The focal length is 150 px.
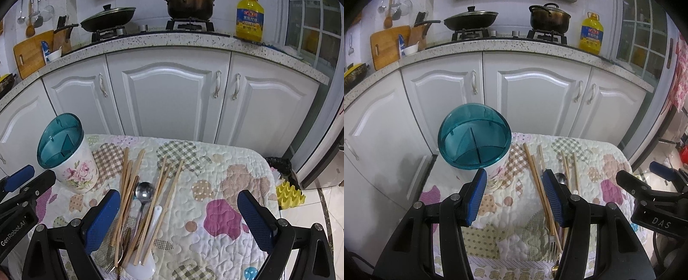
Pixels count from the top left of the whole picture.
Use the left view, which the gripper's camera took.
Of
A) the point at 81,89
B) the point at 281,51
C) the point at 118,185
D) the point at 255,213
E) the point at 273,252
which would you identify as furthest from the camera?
the point at 81,89

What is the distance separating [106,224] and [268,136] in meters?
0.739

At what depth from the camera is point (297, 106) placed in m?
0.452

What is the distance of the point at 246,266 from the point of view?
0.494ft

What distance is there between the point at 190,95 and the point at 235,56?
0.737 ft

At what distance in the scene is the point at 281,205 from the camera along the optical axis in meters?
0.402

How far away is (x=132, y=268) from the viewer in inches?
6.44

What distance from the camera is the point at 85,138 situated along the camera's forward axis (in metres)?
0.251

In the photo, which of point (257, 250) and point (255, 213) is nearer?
point (255, 213)

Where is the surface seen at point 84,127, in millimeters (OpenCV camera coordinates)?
(-498, -78, 718)

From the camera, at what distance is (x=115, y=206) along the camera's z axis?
9.9 cm

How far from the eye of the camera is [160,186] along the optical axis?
283 mm

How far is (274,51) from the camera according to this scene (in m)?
0.324

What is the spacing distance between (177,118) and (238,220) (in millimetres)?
469

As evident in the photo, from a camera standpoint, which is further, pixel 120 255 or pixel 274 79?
pixel 274 79

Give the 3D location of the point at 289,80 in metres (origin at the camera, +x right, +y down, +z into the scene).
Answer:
(0.445, -0.240, 0.392)

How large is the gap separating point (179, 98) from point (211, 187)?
37.0 centimetres
